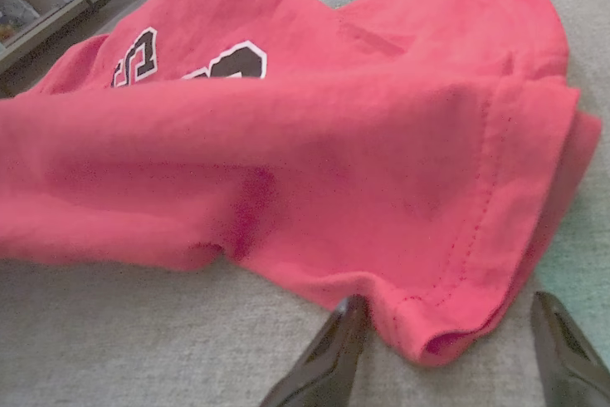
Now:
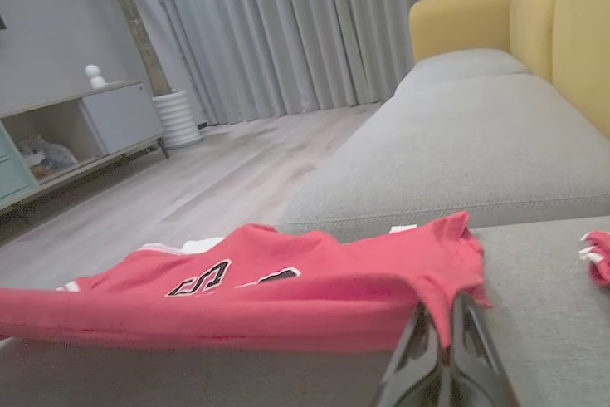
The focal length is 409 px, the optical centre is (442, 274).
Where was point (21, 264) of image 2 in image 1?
hidden
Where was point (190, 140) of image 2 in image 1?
out of view
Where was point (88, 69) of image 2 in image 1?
out of view
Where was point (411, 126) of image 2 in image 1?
out of view
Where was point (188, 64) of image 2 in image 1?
out of view
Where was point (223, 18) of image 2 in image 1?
out of view
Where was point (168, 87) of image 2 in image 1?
out of view
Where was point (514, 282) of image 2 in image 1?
[607, 33]
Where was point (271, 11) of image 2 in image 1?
out of view
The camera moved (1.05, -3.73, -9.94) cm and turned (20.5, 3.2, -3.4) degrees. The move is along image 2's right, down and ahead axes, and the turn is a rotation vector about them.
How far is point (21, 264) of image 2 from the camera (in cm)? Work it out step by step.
In image 1: hidden, so can't triangulate
Depth ≈ 150.3 cm
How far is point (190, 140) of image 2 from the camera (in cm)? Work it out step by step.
In image 1: out of view, so can't triangulate
Depth ≈ 297.4 cm
